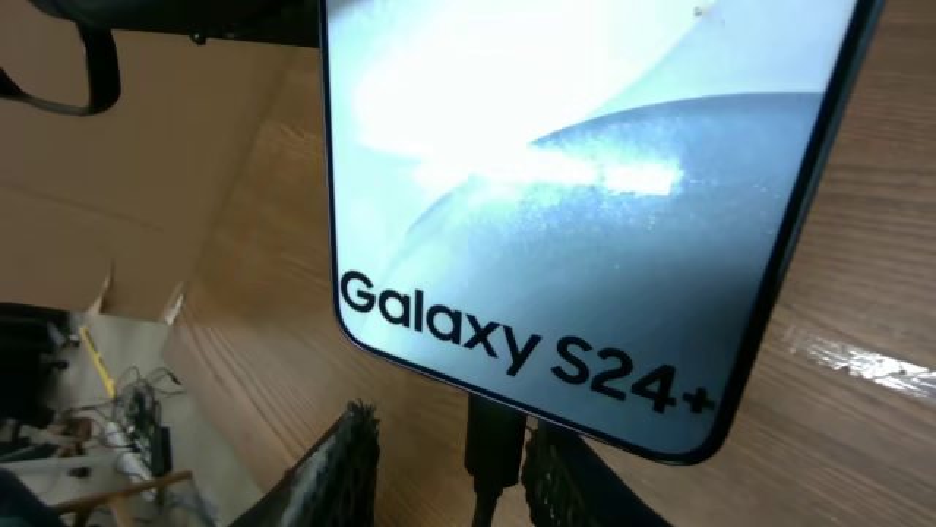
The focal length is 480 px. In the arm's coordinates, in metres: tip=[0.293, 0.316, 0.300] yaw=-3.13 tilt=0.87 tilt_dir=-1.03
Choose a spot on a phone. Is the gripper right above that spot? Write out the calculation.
Phone: pixel (579, 141)
Going straight down, the gripper lands at: (464, 435)
Gap right in the picture ≈ 0.036 m
Gap up in the picture ≈ 0.042 m
Picture right, in the arm's axes = (cos(yaw), sin(yaw)) = (cos(-3.13), sin(-3.13)) = (-1.000, -0.012)
Picture up, in the arm's axes = (-sin(yaw), cos(yaw)) = (0.012, -1.000)
Move = gap right × picture right + gap up × picture up = 0.036 × (-1.000, -0.012) + 0.042 × (0.012, -1.000) = (-0.035, -0.042) m
Target = tip + move = (0.293, 0.316) + (-0.035, -0.042) = (0.258, 0.274) m
Distance to move = √((-0.035)² + (-0.042)²) = 0.055 m
Lined up (within 0.02 m)? 0.055 ≥ 0.02, so no
